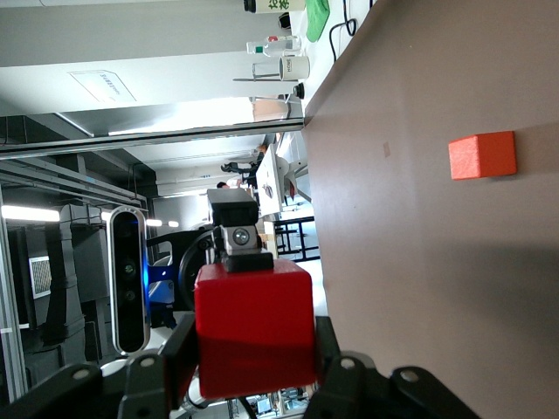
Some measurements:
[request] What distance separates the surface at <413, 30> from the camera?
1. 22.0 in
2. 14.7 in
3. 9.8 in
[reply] 1.
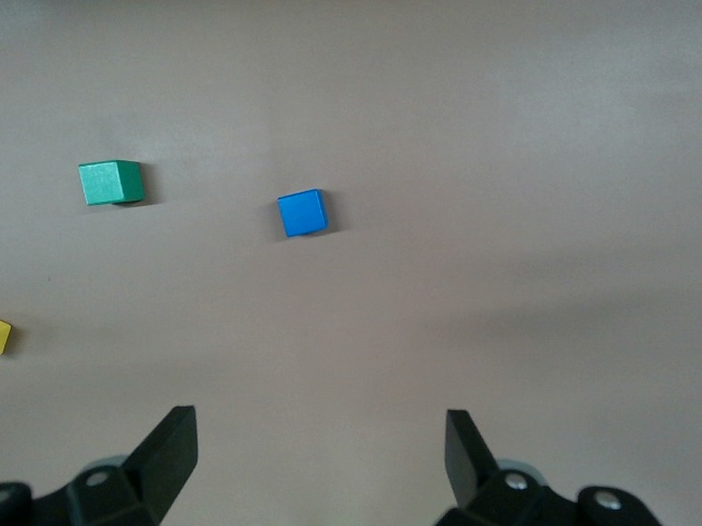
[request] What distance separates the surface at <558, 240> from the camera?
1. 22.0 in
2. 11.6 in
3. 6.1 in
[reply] 1.
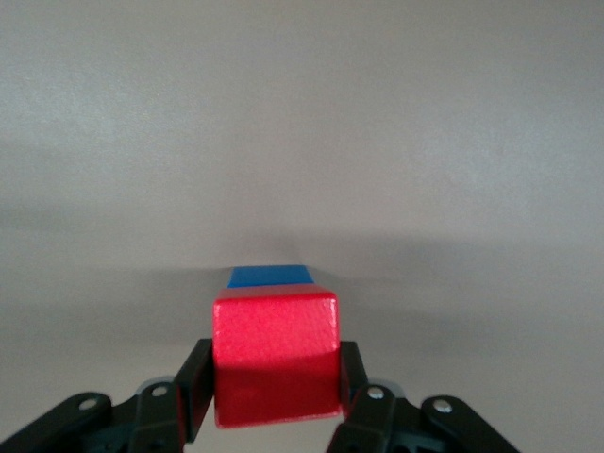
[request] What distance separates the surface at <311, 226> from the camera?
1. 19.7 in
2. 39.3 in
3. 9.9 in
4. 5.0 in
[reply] 3.
